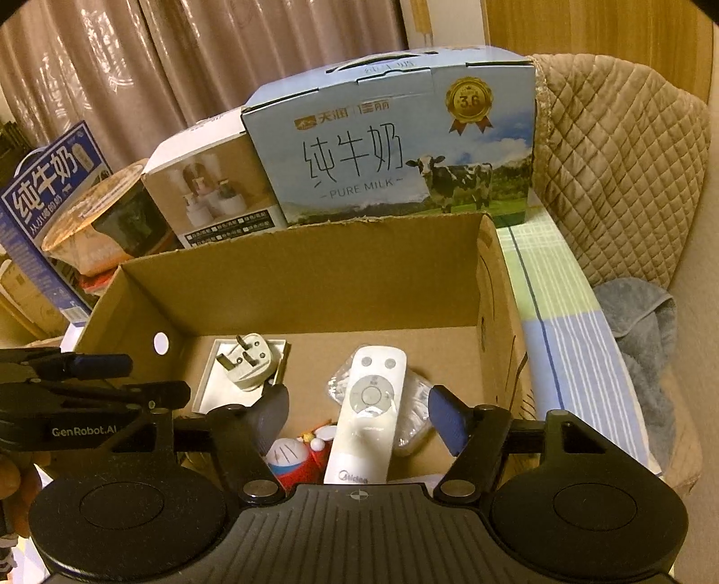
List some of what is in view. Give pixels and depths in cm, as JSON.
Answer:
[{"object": "remote", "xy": [366, 413], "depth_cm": 22.1}, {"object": "grey towel", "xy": [643, 324], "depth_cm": 44.5}, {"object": "striped cloth", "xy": [553, 315], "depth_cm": 28.2}]

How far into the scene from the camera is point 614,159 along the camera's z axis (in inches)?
13.42

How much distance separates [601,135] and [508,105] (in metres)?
0.219

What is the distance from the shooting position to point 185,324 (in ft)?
1.118

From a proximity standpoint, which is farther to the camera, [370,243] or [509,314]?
[370,243]

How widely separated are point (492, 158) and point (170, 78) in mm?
1215

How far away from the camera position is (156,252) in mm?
344

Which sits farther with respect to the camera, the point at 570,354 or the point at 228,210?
the point at 228,210

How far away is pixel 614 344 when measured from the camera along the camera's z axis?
24.6cm

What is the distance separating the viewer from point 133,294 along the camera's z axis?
282 mm

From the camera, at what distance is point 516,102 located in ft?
0.794

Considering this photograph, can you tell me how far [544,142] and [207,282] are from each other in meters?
0.431

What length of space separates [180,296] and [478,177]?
323 millimetres

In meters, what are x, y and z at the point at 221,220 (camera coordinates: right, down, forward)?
(-0.147, -0.098, 0.331)

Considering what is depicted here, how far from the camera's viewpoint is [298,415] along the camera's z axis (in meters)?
0.278

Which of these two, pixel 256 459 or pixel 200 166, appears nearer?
pixel 256 459

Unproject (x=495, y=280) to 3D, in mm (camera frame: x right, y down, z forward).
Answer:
(76, -17, 175)

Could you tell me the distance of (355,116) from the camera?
253mm
